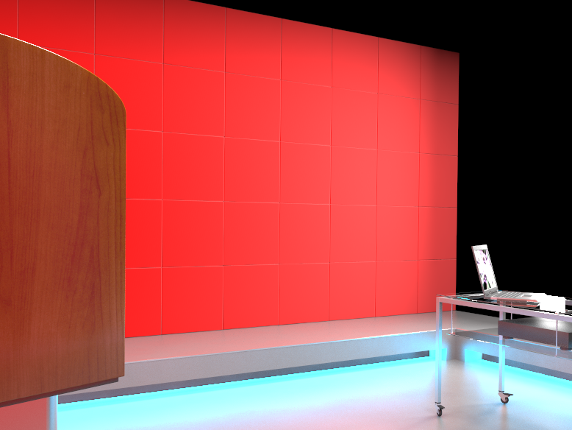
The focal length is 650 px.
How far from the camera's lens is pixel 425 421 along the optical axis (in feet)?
11.7

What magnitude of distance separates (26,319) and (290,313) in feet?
15.4

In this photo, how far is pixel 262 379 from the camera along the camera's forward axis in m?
4.50

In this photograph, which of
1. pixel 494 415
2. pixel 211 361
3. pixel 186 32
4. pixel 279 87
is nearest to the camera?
pixel 494 415

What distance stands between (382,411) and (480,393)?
82cm

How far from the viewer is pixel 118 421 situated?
3.53m

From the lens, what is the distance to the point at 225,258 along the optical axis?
200 inches

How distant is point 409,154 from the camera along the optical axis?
19.8ft

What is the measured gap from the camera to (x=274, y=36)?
531 centimetres

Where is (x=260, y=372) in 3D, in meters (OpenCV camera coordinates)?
(-0.18, 1.10, 4.55)

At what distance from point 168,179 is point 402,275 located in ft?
7.86

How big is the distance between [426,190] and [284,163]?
156cm

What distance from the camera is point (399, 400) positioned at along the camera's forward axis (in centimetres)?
399

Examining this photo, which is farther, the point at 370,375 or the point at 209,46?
the point at 209,46

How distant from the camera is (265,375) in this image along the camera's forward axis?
4.57 meters

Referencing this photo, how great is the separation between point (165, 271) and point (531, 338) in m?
2.63

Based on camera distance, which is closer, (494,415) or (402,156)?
(494,415)

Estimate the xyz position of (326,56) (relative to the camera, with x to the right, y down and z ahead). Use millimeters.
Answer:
(340, -1342, 5564)

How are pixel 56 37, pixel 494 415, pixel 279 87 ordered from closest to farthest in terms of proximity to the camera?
pixel 494 415 < pixel 56 37 < pixel 279 87

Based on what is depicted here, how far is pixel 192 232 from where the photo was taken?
16.2 ft

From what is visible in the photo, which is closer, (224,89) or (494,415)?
(494,415)

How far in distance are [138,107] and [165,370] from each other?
1.91m

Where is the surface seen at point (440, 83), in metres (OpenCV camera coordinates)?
(1.47, -1.25, 6.23)
